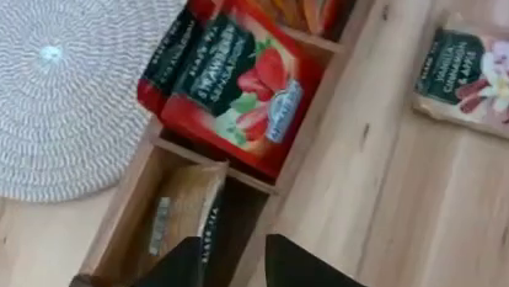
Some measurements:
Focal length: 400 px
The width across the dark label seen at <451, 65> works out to 2.9cm.
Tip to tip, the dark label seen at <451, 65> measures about 4.1cm.
